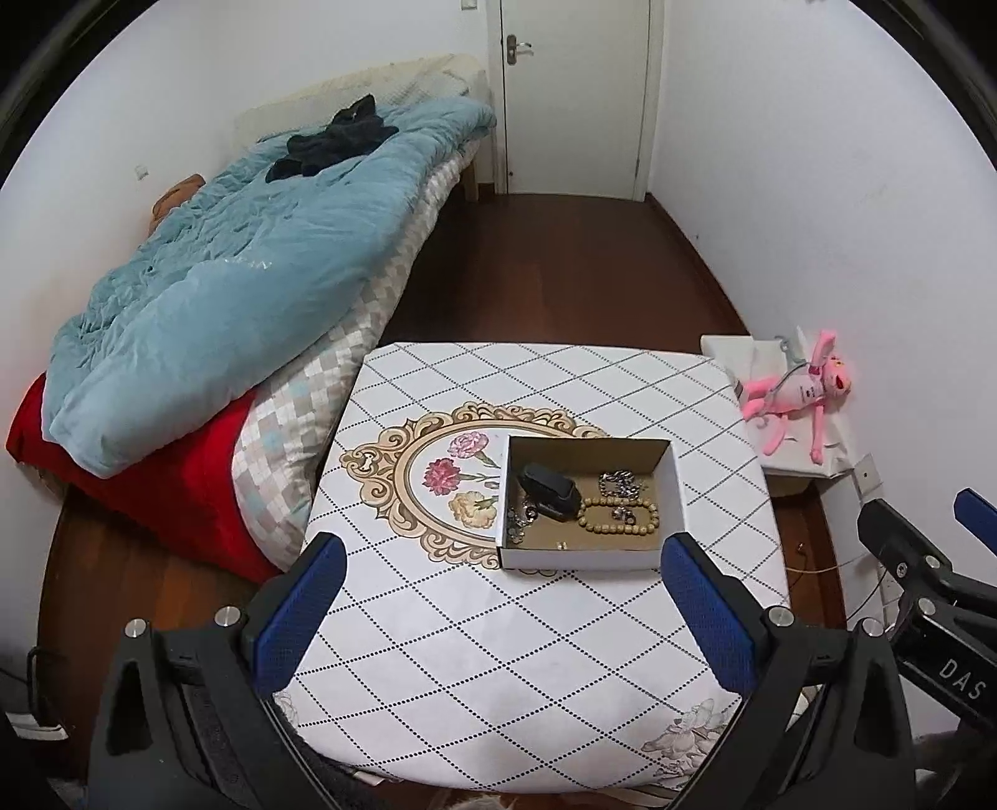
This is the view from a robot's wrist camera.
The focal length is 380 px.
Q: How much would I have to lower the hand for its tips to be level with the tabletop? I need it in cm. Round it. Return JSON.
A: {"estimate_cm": 26}
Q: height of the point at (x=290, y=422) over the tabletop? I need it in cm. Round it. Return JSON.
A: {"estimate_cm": 2}
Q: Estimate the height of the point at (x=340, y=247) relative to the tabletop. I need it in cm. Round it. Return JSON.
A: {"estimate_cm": 12}
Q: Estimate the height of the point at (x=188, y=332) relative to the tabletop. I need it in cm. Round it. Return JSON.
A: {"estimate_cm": 17}
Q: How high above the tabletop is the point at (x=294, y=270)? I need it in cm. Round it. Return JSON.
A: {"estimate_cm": 14}
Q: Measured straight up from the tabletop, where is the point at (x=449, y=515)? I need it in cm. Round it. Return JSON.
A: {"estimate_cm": 0}
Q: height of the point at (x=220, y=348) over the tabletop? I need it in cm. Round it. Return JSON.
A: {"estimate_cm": 14}
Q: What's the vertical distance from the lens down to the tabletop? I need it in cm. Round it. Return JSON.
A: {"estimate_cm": 39}
